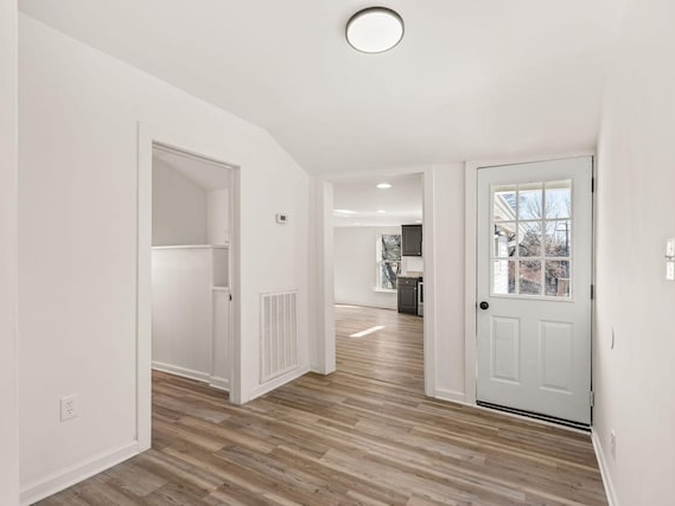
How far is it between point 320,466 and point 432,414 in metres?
1.10

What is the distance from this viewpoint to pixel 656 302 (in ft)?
3.43

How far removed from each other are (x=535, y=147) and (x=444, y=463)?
2.34 meters

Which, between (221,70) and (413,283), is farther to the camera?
(413,283)

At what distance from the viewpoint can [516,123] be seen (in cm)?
249

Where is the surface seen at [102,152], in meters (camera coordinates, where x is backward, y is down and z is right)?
(-2.07, -0.58, -1.36)

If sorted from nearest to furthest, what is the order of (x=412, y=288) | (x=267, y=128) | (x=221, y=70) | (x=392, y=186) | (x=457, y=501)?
(x=457, y=501), (x=221, y=70), (x=267, y=128), (x=392, y=186), (x=412, y=288)

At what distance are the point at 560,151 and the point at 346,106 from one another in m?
1.66

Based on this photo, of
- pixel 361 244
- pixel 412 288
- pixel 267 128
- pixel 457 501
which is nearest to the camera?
pixel 457 501

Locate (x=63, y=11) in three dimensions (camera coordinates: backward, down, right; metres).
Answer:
(-1.79, -1.21, -1.36)

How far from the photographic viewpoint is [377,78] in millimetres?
2294

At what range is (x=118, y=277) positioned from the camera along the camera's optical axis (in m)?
2.14

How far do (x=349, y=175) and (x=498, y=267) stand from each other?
1.68 metres

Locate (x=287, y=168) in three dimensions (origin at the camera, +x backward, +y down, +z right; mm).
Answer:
(-3511, -842, -493)

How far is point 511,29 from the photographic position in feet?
5.87

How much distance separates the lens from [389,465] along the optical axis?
2120mm

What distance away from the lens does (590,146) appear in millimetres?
2513

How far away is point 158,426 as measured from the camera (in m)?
2.61

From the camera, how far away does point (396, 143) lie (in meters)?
2.99

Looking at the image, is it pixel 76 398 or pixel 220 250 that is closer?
pixel 76 398

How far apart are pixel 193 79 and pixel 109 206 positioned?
1011 millimetres

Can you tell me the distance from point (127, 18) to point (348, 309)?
279 inches
